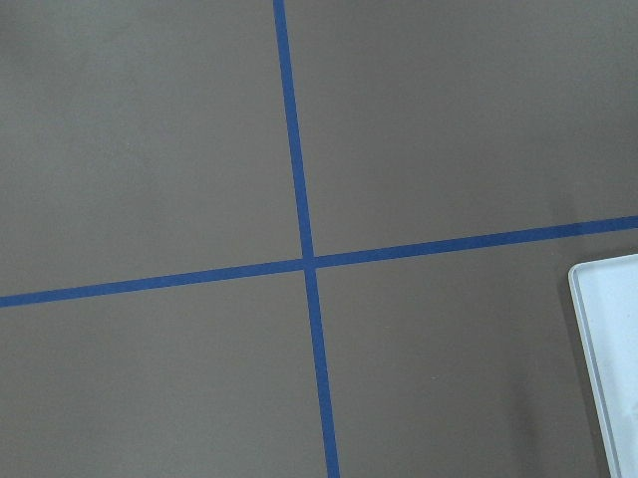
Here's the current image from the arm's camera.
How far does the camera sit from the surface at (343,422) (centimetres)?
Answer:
38.6 centimetres
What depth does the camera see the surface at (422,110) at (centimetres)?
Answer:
40.0 centimetres
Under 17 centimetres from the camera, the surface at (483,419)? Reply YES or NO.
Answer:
NO
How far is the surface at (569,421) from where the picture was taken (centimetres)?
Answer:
36.4 centimetres
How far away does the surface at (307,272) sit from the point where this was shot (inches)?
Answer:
15.8 inches
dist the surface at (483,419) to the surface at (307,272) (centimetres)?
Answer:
18.6 centimetres
